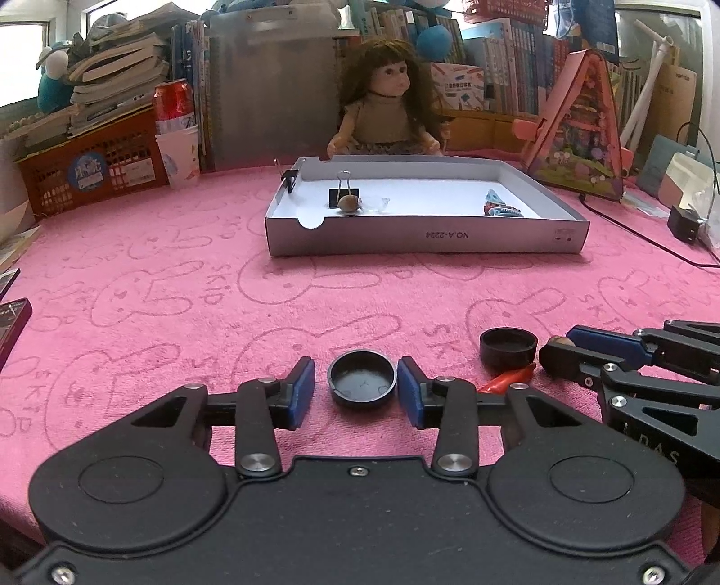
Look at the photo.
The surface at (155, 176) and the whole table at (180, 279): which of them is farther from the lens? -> The surface at (155, 176)
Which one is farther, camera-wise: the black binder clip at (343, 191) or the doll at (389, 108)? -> The doll
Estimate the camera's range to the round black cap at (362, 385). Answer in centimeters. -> 15.9 cm
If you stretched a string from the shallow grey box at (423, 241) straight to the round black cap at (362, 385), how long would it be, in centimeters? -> 15.0 cm
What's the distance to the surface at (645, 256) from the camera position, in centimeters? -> 28.6 cm
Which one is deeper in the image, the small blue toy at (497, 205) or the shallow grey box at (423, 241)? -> The small blue toy
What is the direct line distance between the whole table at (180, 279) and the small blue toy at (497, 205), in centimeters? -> 33.7 cm
